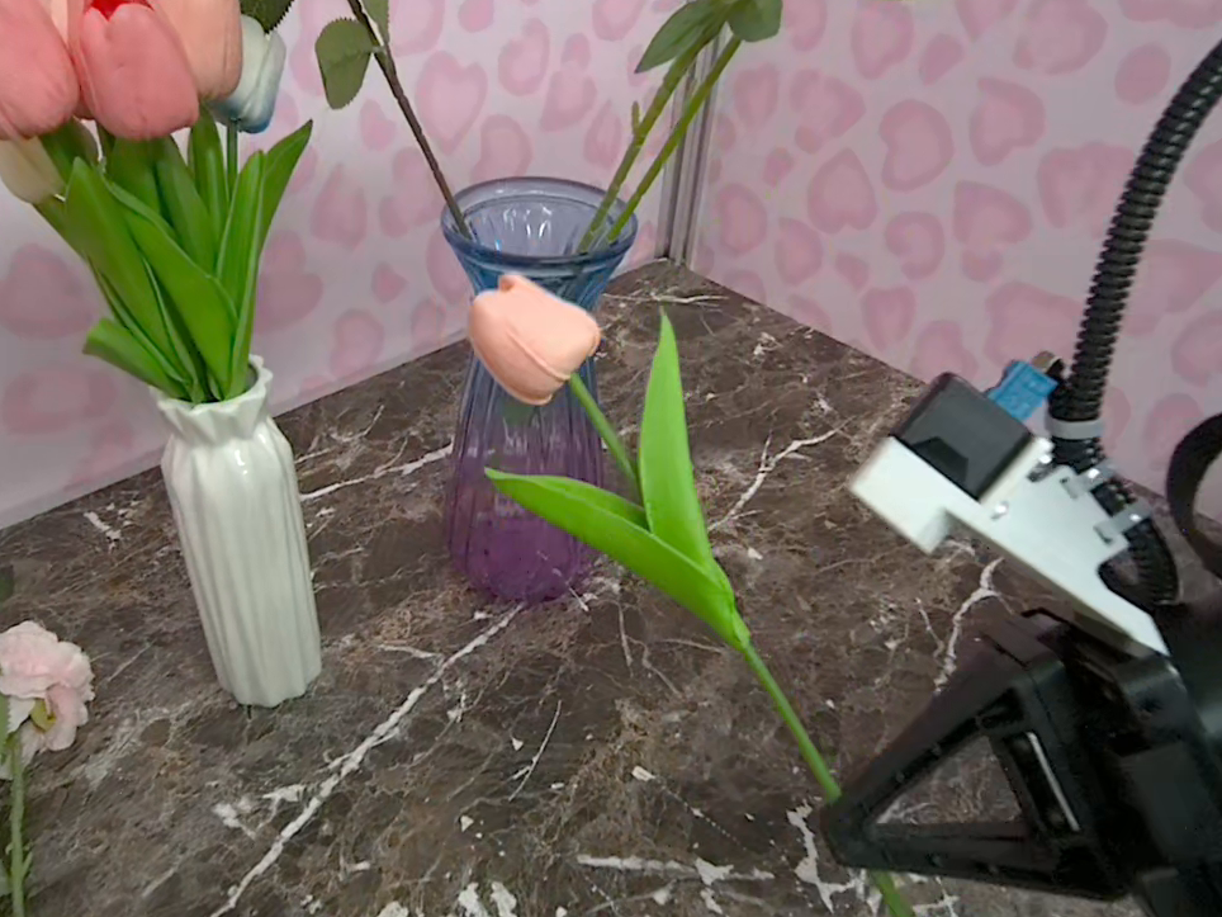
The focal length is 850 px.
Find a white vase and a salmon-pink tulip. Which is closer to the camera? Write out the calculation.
White vase: pixel (228, 453), depth ≈ 38.1 cm
Salmon-pink tulip: pixel (0, 52), depth ≈ 24.4 cm
Comparison: 24.4 < 38.1
Answer: salmon-pink tulip
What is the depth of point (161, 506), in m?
0.602
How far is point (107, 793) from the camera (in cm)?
43.4
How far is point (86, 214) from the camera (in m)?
0.290
